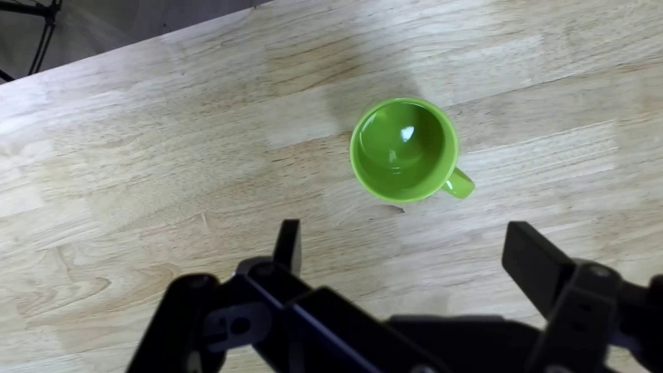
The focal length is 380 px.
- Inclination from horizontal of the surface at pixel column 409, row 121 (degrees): 13 deg
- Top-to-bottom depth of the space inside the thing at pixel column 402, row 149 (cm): 9.0 cm
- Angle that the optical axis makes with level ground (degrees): 72 deg
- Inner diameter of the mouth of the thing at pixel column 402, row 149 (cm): 7.6 cm
